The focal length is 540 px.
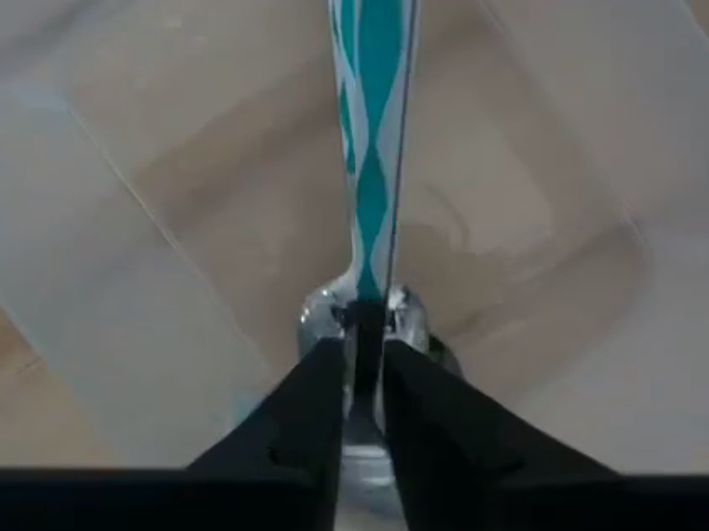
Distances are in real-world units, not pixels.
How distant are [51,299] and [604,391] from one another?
177 mm

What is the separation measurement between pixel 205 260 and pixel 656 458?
159 millimetres

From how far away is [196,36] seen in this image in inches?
6.25

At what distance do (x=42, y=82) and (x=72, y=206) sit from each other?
0.04 m

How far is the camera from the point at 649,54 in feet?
0.56

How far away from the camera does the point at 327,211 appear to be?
16.6 cm

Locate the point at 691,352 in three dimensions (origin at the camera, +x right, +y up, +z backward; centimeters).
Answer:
(10.7, -2.8, -17.9)

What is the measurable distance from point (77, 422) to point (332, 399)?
0.418ft

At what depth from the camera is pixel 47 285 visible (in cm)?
16.2

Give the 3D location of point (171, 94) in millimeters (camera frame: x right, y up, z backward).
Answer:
(-55, 51, -160)

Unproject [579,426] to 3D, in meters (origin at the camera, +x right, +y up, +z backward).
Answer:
(0.072, -0.052, -0.179)

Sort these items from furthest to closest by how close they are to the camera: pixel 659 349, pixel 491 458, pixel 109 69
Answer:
pixel 659 349 → pixel 109 69 → pixel 491 458

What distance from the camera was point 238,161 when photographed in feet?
0.54

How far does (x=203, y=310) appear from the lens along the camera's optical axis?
166 mm

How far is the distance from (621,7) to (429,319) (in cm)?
11.0

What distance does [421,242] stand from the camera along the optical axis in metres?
0.17

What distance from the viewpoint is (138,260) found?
6.43 inches

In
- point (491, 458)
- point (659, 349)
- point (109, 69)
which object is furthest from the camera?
point (659, 349)

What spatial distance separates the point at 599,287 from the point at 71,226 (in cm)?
16.5

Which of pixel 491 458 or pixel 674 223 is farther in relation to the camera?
pixel 674 223

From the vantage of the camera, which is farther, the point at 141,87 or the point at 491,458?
the point at 141,87

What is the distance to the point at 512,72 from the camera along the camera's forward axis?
0.548 feet
